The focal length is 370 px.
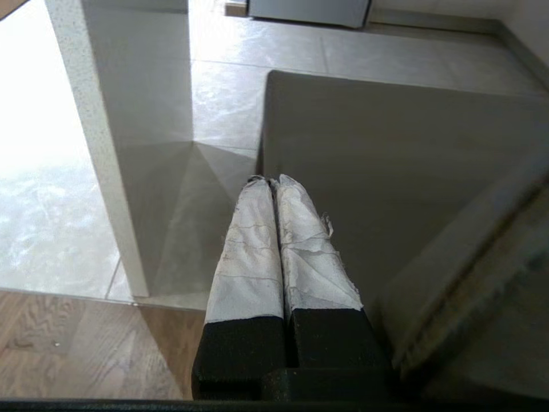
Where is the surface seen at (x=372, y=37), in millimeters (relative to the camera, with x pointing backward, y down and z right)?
(-2022, -888, 510)

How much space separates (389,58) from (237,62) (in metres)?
0.76

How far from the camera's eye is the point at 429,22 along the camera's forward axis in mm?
2156

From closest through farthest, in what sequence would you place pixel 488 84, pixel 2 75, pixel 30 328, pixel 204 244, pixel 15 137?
pixel 30 328, pixel 204 244, pixel 15 137, pixel 2 75, pixel 488 84

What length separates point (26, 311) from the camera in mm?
775

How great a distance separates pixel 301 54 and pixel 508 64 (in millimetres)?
1046

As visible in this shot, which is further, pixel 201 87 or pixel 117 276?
pixel 201 87

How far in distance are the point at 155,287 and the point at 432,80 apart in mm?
1544

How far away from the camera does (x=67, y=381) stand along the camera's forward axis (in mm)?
697

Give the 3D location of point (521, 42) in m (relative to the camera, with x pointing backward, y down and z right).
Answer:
(-1.981, -0.818, 1.226)

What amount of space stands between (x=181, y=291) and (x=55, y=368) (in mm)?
302

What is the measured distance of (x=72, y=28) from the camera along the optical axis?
15.68 inches

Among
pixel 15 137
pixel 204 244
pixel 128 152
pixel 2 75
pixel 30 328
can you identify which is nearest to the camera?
pixel 128 152

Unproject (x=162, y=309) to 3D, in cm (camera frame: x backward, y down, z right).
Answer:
(-83.1, 23.7, -26.0)

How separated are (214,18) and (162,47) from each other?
1.43 meters

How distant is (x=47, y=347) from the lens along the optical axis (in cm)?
73.4

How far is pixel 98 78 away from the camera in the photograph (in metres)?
0.45

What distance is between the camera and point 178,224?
1.01 m

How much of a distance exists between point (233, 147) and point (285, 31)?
3.365ft

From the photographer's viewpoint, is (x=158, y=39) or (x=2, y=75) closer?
(x=158, y=39)

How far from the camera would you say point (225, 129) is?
1.33m

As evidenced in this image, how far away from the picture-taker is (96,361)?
73.2cm

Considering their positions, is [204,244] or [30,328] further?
[204,244]
